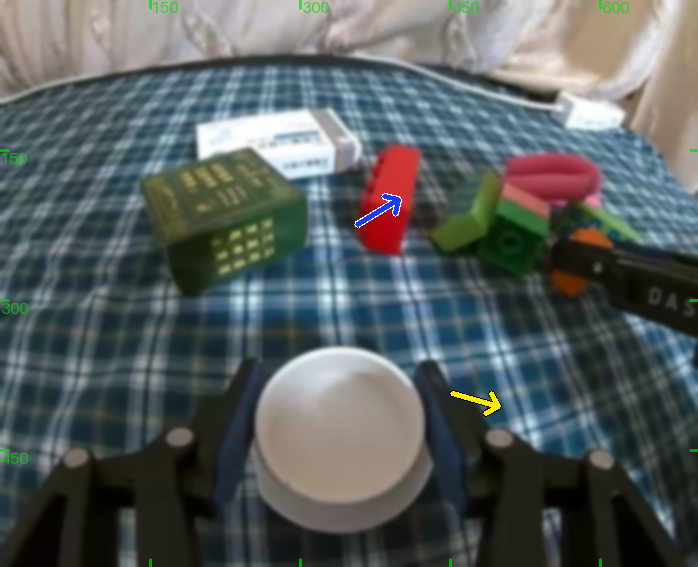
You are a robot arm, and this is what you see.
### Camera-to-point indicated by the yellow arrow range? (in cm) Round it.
The point indicated by the yellow arrow sits about 14 centimetres away.

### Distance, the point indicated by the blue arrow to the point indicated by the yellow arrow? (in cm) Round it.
Looks like 10 centimetres.

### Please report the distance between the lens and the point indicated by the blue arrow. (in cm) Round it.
The point indicated by the blue arrow sits about 17 centimetres away.

